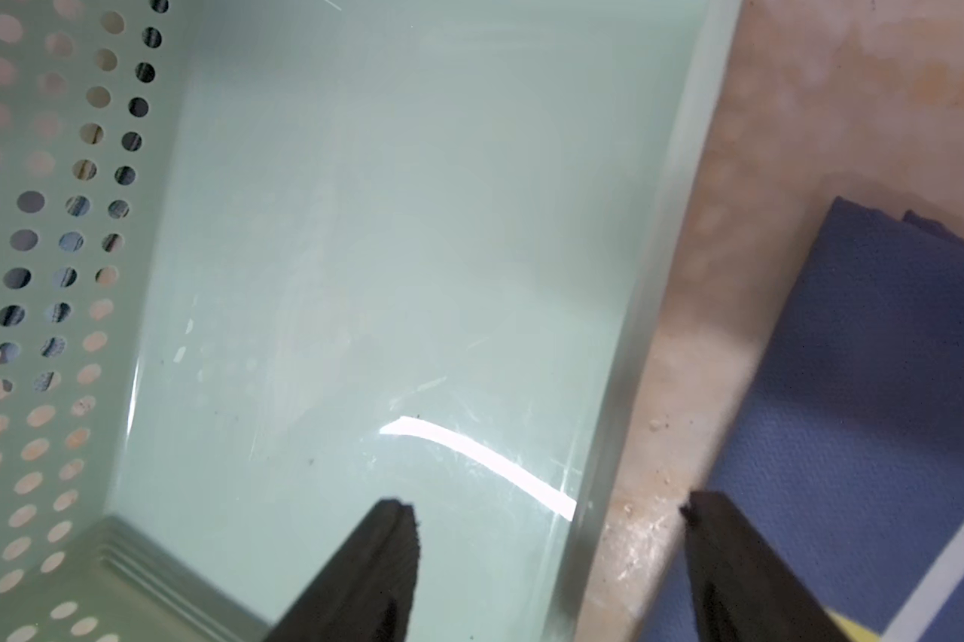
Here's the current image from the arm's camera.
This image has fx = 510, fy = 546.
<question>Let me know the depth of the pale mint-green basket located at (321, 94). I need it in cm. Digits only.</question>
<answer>20.4</answer>
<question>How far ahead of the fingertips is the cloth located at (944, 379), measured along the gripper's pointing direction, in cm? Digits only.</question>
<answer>5.1</answer>
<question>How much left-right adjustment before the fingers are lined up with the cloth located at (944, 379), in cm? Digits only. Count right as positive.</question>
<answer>11.3</answer>
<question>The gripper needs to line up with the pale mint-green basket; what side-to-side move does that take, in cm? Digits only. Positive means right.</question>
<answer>-8.9</answer>
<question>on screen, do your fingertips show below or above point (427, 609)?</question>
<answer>above</answer>
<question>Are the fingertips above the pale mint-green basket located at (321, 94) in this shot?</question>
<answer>no</answer>
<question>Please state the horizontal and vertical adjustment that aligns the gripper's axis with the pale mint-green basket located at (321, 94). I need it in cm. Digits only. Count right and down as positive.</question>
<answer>[-8.9, -5.0]</answer>
